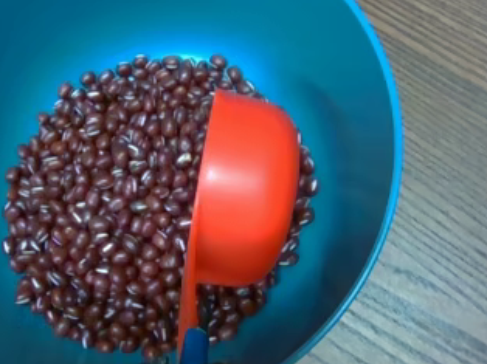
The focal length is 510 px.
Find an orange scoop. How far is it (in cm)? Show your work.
Pixel: (248, 171)
Edge pixels: (192, 221), (286, 236)
Size in the image = sqrt((286 - 192)^2 + (236 - 221)^2) = 95 px
True size: about 2.8 cm
Depth = focal length * true size / size in the image = 510 * 2.8 / 95 = 15.0 cm
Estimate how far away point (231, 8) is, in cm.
19.8
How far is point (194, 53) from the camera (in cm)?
22.2
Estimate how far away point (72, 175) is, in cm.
20.4
